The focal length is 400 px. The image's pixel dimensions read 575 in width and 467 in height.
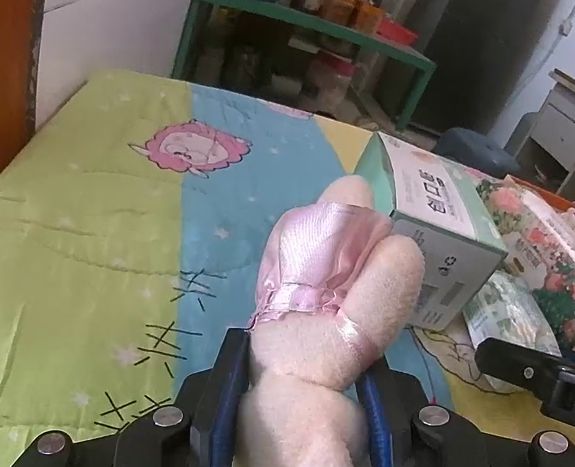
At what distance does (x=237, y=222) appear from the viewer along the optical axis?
231mm

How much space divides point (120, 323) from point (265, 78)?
194.4 centimetres

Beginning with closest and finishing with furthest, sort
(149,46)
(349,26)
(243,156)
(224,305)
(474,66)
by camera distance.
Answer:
(224,305) → (243,156) → (149,46) → (349,26) → (474,66)

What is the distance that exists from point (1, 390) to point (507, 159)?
4.630ft

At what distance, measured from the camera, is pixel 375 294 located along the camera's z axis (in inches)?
3.94

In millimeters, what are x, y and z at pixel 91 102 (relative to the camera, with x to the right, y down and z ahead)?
(-165, -109, 291)

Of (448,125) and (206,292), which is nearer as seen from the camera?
(206,292)

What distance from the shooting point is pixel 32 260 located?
6.30 inches

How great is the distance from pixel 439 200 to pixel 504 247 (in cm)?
4.1

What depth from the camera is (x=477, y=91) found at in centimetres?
222.6

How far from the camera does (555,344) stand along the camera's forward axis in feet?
0.610

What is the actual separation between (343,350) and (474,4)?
2443 mm

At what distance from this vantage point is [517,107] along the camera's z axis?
2150mm

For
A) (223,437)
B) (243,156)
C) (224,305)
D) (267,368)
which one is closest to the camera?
(223,437)

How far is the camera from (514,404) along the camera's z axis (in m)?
0.182

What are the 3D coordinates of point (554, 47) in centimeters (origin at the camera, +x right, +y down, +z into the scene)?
(163.8, -116.5, 185.3)

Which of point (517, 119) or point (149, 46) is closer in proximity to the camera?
point (149, 46)

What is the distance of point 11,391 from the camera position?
11.2cm

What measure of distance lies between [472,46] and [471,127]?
58.1 centimetres

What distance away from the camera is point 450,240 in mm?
171

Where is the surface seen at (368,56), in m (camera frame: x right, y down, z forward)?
(0.493, -1.102, 2.261)

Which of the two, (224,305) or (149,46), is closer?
(224,305)

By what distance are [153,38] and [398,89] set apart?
1.950m
